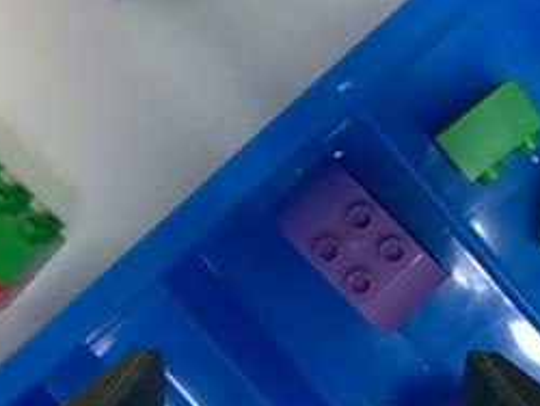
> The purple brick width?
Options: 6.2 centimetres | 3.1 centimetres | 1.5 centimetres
3.1 centimetres
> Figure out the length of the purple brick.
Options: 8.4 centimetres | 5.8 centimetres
5.8 centimetres
